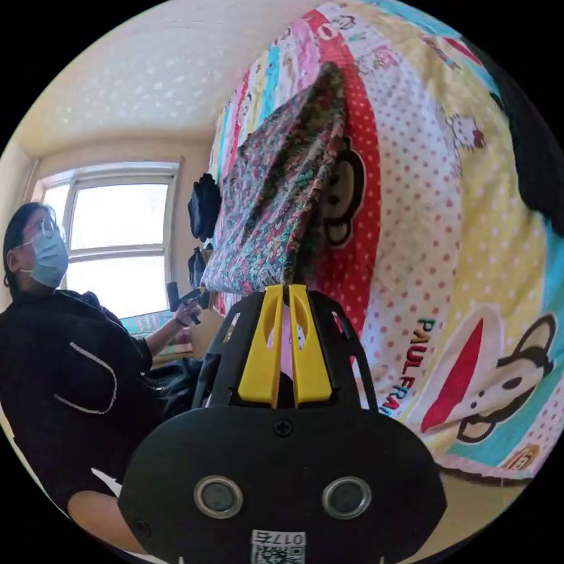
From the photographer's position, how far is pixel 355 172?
0.227m

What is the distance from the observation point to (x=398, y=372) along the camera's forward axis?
0.564 ft

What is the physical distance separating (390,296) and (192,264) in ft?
3.246

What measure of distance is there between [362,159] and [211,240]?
1019mm

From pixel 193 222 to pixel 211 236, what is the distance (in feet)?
0.486

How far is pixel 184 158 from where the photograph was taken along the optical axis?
1371mm

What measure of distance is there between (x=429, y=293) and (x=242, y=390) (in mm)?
203

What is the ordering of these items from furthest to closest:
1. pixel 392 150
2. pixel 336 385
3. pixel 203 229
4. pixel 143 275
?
pixel 143 275 → pixel 203 229 → pixel 392 150 → pixel 336 385

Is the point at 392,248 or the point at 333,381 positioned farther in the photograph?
the point at 392,248

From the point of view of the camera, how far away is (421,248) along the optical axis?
0.524 feet

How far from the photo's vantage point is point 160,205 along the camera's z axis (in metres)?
1.505

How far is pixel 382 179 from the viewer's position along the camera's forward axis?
194 millimetres

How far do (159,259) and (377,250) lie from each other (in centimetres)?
193.7

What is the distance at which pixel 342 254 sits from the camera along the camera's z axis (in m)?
0.256

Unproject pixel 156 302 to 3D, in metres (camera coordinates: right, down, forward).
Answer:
(-1.303, 0.189, 1.538)

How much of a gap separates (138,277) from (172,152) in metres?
1.314

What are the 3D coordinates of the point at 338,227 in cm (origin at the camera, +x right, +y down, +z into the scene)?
(8.9, -8.6, 26.1)

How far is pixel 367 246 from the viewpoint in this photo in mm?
222

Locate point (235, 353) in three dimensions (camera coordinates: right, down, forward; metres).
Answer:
(-0.021, 0.031, 0.072)

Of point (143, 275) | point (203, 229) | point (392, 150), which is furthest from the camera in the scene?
point (143, 275)

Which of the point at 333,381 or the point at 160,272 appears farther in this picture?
the point at 160,272

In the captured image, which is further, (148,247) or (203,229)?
(148,247)

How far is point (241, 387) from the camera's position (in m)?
0.059
